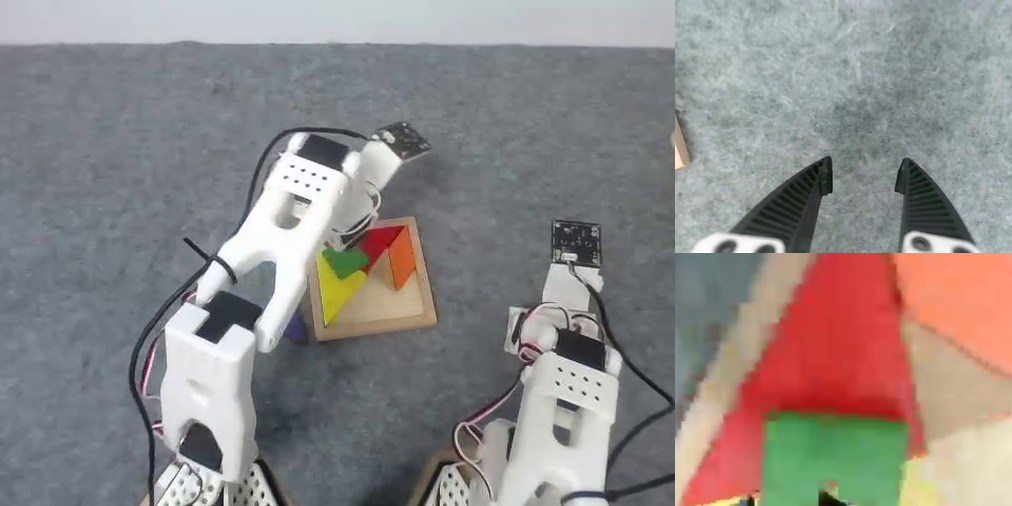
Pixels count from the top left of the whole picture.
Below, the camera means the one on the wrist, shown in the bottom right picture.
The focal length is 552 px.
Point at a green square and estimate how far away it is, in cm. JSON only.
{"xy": [836, 462], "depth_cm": 14.0}
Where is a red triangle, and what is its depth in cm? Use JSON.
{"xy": [838, 350], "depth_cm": 13.9}
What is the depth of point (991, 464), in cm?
15.7
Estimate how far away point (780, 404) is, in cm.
14.4
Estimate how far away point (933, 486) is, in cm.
15.6
